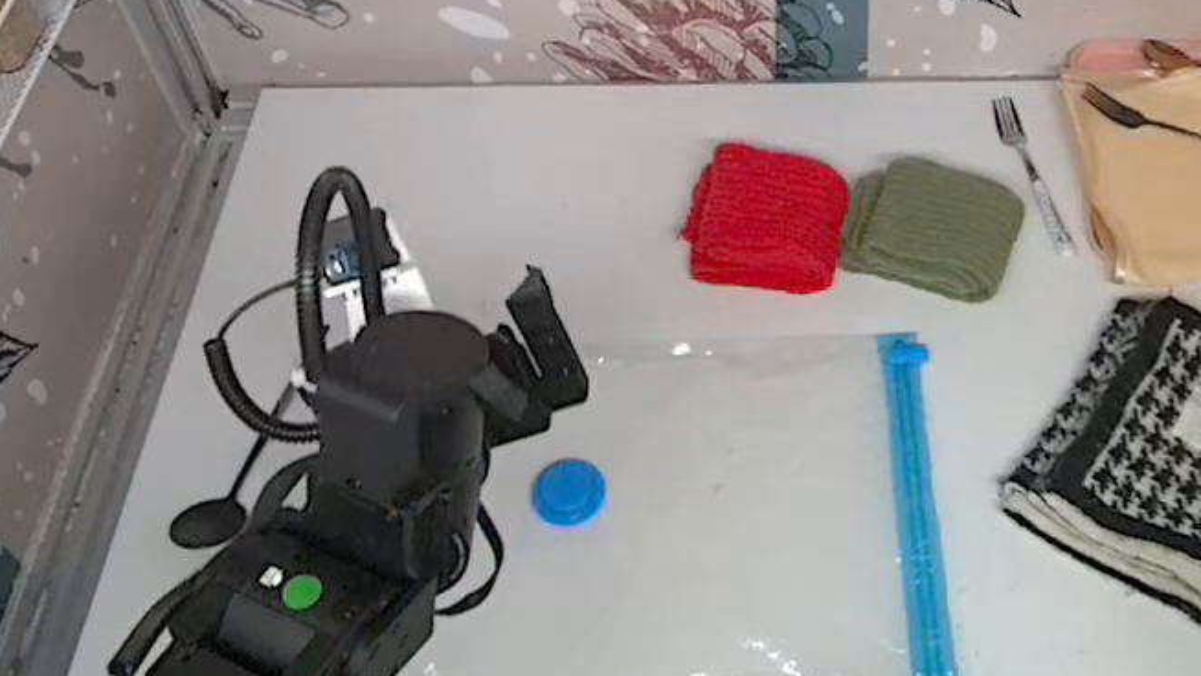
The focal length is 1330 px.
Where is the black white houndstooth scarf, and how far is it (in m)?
(1170, 469), 0.944 m
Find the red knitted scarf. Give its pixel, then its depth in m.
(768, 221), 1.086 m
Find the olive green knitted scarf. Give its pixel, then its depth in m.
(950, 230), 1.078 m
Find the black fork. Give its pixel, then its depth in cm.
(1122, 114), 120.3 cm
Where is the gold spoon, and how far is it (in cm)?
(1161, 56), 124.7 cm
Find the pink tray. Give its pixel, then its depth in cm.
(1088, 61), 125.0 cm
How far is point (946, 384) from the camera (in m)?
1.032
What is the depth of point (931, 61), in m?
1.267
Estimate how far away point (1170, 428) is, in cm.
96.8
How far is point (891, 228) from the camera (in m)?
1.074
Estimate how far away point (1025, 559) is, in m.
0.939
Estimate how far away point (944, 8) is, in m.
1.247
